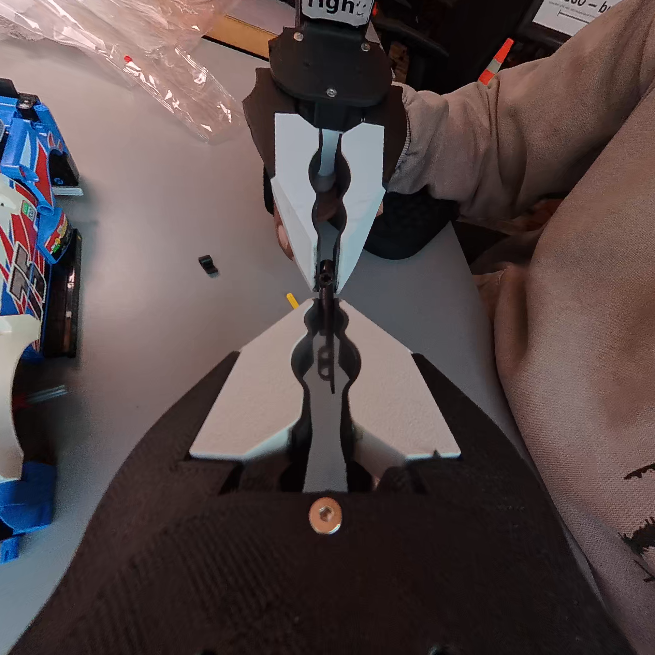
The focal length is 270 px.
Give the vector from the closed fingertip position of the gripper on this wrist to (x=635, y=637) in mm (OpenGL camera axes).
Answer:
(177, -193, -6)

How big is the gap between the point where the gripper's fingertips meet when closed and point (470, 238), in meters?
0.404

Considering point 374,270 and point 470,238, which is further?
point 470,238

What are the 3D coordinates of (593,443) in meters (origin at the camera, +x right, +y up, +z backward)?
(0.164, -0.072, -0.170)

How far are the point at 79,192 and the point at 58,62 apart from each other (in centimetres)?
23.8

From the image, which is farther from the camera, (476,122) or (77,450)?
(476,122)

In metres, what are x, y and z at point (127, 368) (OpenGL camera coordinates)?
(-0.116, -0.024, -0.159)

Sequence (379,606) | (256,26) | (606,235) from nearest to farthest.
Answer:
(379,606) < (606,235) < (256,26)

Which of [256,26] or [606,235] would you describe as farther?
[256,26]

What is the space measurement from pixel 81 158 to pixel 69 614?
0.316 meters

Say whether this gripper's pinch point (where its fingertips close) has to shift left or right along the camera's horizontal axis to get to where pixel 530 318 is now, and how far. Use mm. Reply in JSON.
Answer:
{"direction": "right", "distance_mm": 164}

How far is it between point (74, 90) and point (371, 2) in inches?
12.25

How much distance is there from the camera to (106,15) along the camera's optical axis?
29.8 centimetres

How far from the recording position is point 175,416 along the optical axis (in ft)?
0.239

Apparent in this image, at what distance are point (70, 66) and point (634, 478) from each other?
0.594 meters

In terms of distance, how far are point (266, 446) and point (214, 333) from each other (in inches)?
5.36

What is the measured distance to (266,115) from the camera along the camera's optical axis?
153 millimetres

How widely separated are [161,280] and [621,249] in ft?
1.030

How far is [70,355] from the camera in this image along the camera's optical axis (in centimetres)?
15.1

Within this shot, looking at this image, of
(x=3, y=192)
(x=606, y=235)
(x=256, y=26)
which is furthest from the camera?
(x=256, y=26)

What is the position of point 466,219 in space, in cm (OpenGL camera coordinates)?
(23.8, 18.6, -47.1)

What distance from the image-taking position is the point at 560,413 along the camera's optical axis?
0.606ft

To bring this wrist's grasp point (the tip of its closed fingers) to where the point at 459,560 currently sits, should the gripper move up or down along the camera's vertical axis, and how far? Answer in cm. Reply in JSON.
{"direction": "down", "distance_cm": 5.2}

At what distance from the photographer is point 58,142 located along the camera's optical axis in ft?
0.634

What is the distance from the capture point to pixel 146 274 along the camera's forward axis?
194mm

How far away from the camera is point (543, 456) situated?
18.6 centimetres

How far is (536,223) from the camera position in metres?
0.738
